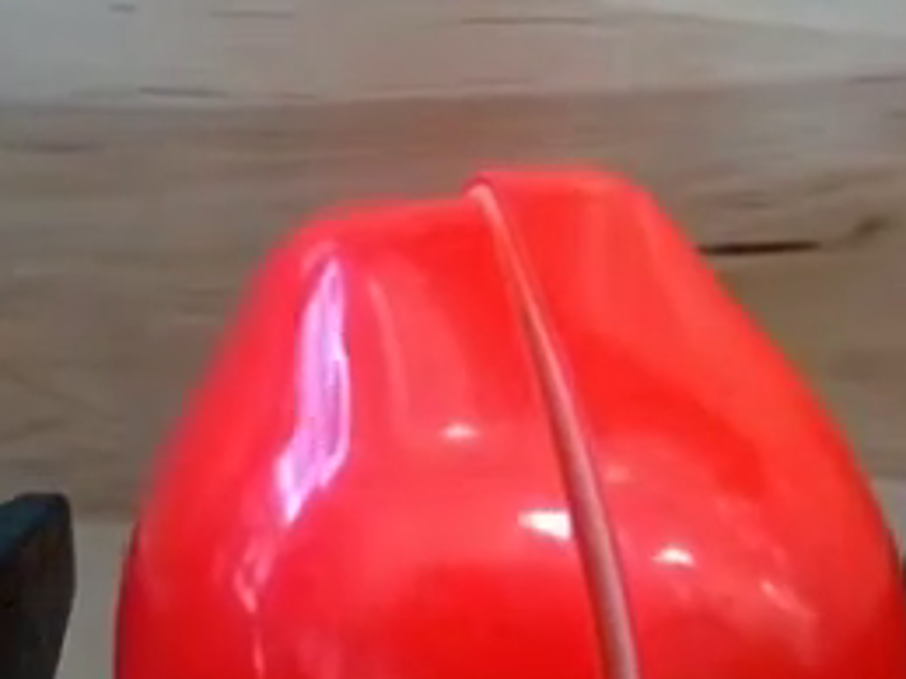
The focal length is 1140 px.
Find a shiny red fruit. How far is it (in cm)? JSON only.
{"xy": [508, 589], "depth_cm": 7.4}
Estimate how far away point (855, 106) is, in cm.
11.0
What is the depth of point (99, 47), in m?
0.106
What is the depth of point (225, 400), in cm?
8.5
